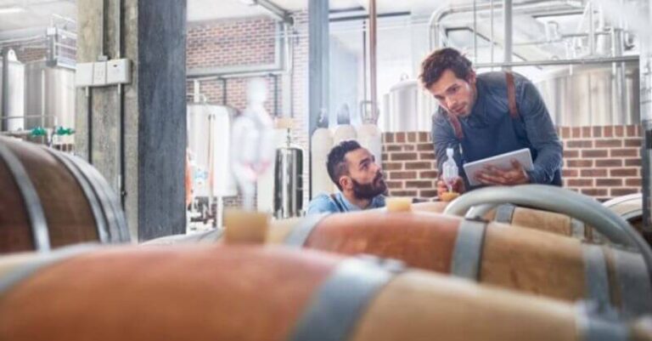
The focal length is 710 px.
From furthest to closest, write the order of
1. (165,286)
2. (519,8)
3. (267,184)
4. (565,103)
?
(267,184) → (519,8) → (565,103) → (165,286)

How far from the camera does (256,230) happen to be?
0.95m

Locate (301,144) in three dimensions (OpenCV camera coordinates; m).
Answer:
(-0.41, -0.45, 11.95)

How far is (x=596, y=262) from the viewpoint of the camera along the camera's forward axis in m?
1.32

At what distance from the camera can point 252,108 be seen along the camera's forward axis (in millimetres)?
12602

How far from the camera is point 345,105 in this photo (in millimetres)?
6434

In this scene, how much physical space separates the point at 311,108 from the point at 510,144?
3.15m

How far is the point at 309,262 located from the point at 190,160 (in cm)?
987

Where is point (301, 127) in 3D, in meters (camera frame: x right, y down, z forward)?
(-0.41, -0.72, 12.04)

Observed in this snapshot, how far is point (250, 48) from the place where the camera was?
501 inches

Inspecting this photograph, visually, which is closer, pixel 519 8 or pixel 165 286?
pixel 165 286

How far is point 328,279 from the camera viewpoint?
78cm

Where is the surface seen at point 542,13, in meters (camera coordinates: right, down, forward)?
(3.03, -2.21, 9.91)

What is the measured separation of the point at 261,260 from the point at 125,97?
3.02m

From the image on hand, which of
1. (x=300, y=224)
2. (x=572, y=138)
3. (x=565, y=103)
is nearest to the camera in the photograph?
(x=300, y=224)

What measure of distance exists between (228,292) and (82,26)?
10.9 ft

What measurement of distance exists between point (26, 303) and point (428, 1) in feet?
37.0

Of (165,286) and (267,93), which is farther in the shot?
(267,93)

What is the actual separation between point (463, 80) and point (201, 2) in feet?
30.4

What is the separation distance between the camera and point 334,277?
0.78 meters

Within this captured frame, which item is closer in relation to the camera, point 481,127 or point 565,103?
point 481,127

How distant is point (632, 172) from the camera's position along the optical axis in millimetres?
6055

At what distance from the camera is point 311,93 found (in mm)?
6199
